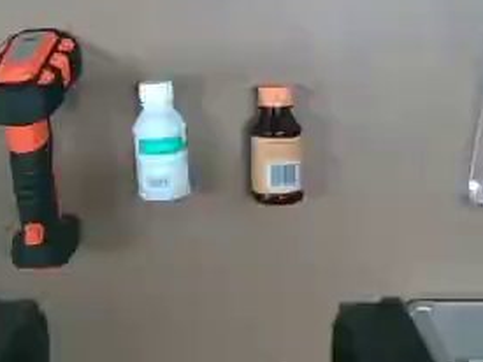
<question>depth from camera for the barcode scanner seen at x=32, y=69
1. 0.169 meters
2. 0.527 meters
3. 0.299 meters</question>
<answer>2.</answer>
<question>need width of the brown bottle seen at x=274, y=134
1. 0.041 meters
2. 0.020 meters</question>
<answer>1.</answer>
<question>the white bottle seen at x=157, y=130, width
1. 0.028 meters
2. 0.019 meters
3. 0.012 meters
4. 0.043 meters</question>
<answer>4.</answer>
